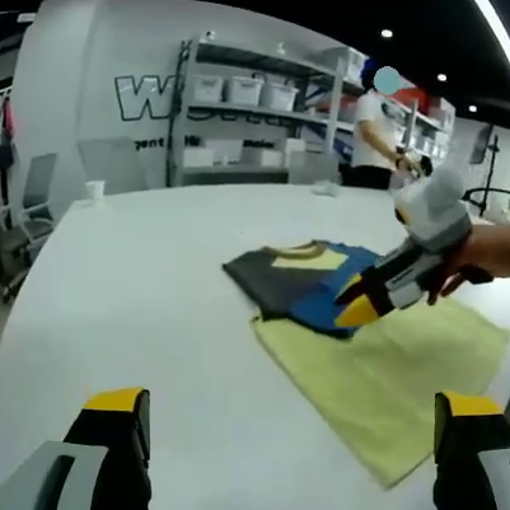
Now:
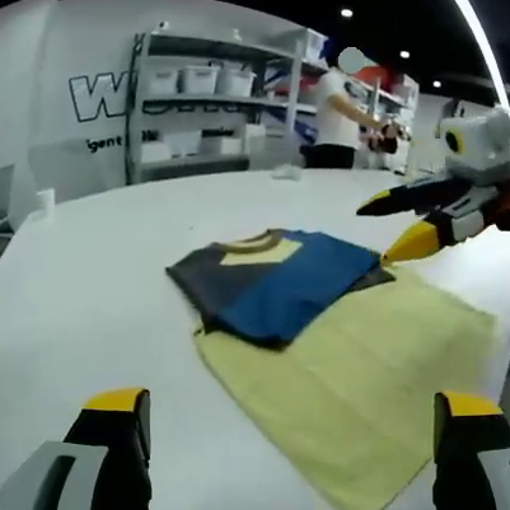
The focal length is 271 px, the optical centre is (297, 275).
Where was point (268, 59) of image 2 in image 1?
[311, 75]
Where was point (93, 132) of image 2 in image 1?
[136, 132]
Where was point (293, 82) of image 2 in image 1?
[333, 99]
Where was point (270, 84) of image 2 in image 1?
[311, 100]
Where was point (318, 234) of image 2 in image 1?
[359, 248]
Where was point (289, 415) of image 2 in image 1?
[335, 392]
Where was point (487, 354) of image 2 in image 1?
[502, 362]
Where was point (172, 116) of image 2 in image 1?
[215, 123]
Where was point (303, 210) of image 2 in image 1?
[344, 226]
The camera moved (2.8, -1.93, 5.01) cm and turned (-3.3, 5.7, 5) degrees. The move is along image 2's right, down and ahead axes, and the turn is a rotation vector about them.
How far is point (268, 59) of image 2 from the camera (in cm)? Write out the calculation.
Same point in image 1: (311, 75)
Lens distortion: too large to triangulate
Depth by eye ~ 221.2 cm
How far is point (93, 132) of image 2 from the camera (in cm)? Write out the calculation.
Same point in image 1: (136, 132)
Lens distortion: too large to triangulate
Depth by eye ~ 164.5 cm
